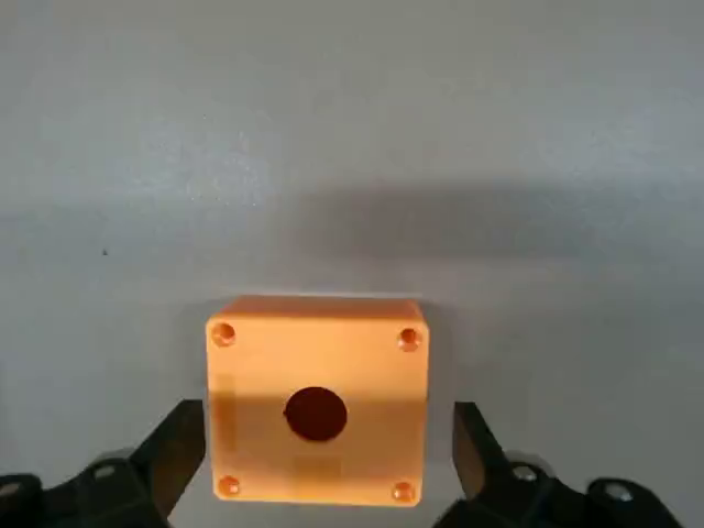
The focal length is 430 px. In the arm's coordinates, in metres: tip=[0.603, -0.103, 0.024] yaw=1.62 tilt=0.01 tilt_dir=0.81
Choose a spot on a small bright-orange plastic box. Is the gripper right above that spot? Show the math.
Small bright-orange plastic box: at (374, 441)
Where the gripper would land: (331, 408)
Offset right in the image ≈ 0.016 m
Offset up in the image ≈ -0.010 m
Image right, in the arm's axes = (cos(yaw), sin(yaw)) = (cos(1.62), sin(1.62)) = (-0.049, 0.999)
Image up, in the arm's axes = (-sin(yaw), cos(yaw)) = (-0.999, -0.049)
Move = offset right × image right + offset up × image up = 0.016 × (-0.049, 0.999) + (-0.010) × (-0.999, -0.049) = (0.009, 0.016) m
New position = tip + move = (0.603, -0.103) + (0.009, 0.016) = (0.612, -0.087) m
Length of the move = √(0.009² + 0.016²) = 0.018 m
Lined up (within 0.02 m)? 0.018 < 0.02, so yes
